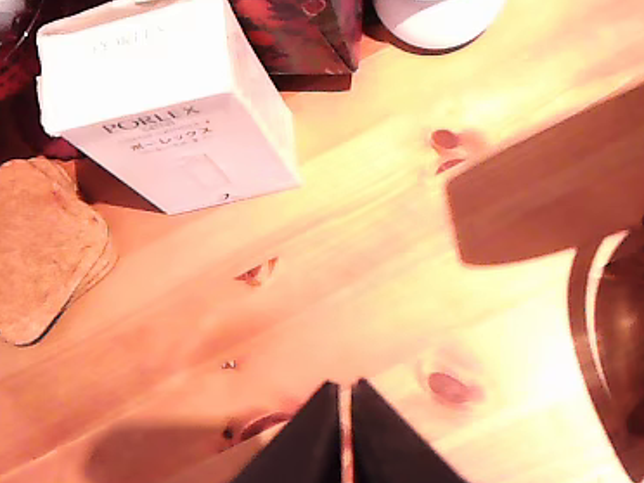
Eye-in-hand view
(1) How far off is the spot at pixel x=347, y=222 from whoever took this picture (centimeters)?
Solution: The camera is 50.3 cm from the spot at pixel x=347, y=222.
(2) If you stretched a string from the spot at pixel x=206, y=165 straight to the spot at pixel x=186, y=265, how long would it be (centimeters)?
Solution: I'd say 9.4 cm.
(3) In this picture, how far from the camera is the spot at pixel x=139, y=440 (centimeters)?
Solution: The spot at pixel x=139, y=440 sits about 50.0 cm away.
(4) How much distance separates the camera from the spot at pixel x=471, y=203 (centimeters)?
Solution: Roughly 48.6 cm from the viewpoint.
(5) Tell me the distance between the camera and the spot at pixel x=414, y=123. Answer in centimeters.
Solution: The depth is 50.7 cm.
(6) depth of the spot at pixel x=445, y=348
Answer in centimeters.
Solution: 46.9 cm from the camera.
(7) What's farther from the viewpoint: the spot at pixel x=186, y=265 or the spot at pixel x=206, y=165?
Solution: Looks like the spot at pixel x=186, y=265.
